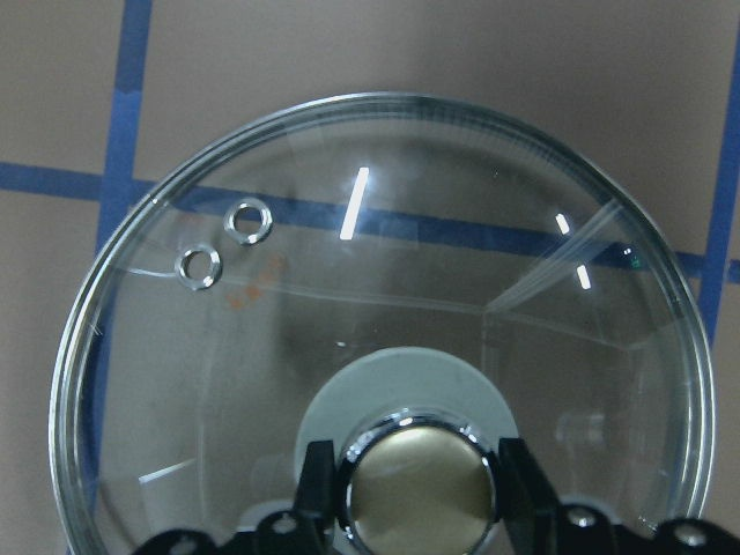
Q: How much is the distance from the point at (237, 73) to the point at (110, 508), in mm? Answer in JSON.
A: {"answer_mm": 173}
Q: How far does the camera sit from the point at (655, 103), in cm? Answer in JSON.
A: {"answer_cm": 21.7}
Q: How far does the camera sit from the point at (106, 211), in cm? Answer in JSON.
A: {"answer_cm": 20.1}
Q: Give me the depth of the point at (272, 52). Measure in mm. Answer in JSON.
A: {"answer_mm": 202}
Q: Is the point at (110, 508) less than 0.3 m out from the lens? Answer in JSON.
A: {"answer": true}
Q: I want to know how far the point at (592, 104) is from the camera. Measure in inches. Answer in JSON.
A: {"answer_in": 8.5}
